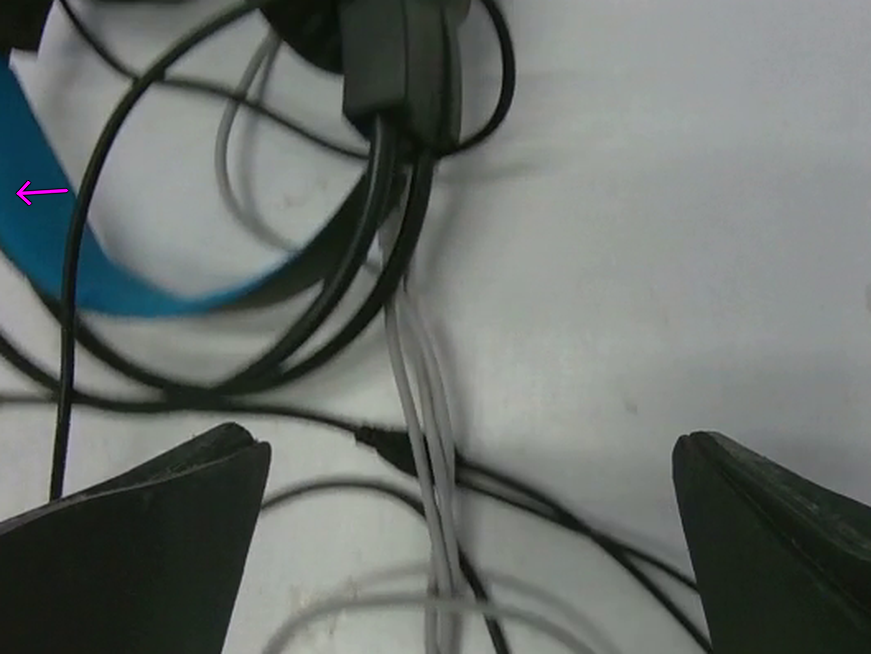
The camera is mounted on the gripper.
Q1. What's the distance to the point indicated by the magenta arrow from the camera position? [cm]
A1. 23.3 cm

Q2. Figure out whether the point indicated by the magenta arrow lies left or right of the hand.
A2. Left

